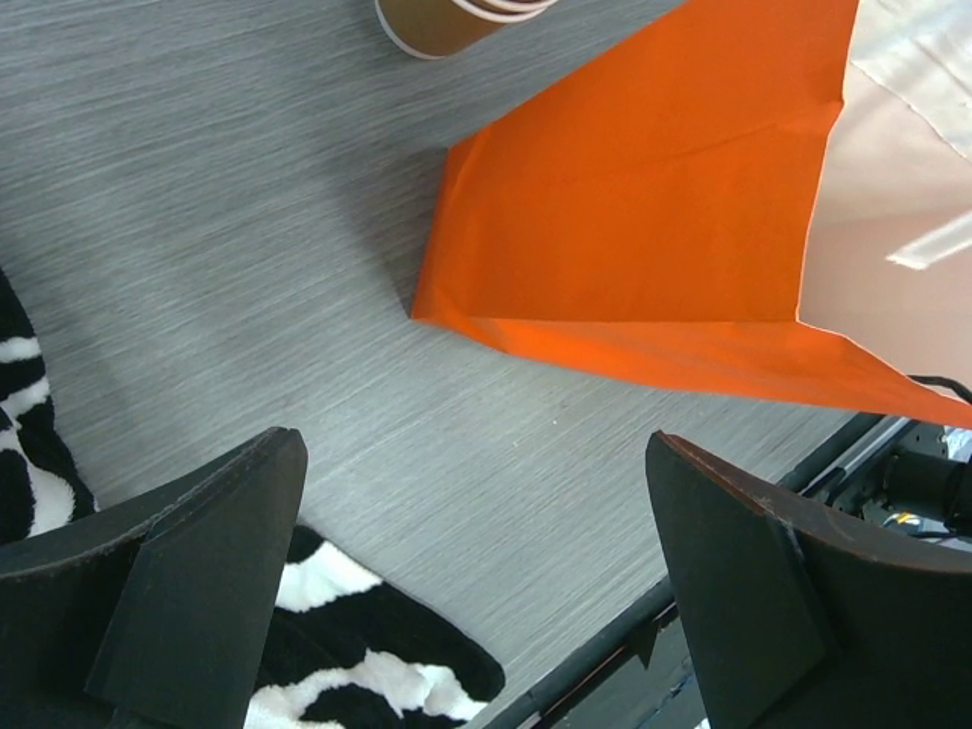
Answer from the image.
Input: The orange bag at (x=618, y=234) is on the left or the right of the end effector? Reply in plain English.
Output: The side of the gripper that the orange bag at (x=618, y=234) is on is the right.
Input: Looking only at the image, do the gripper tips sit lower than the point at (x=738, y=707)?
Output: No.
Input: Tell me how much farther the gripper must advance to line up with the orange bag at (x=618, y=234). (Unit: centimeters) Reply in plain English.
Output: Along the tool axis, the orange bag at (x=618, y=234) sits beyond the tool tip by 7.9 cm.
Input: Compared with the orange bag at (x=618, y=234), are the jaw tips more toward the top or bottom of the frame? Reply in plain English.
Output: The jaw tips are nearer the bottom of the frame than the orange bag at (x=618, y=234).
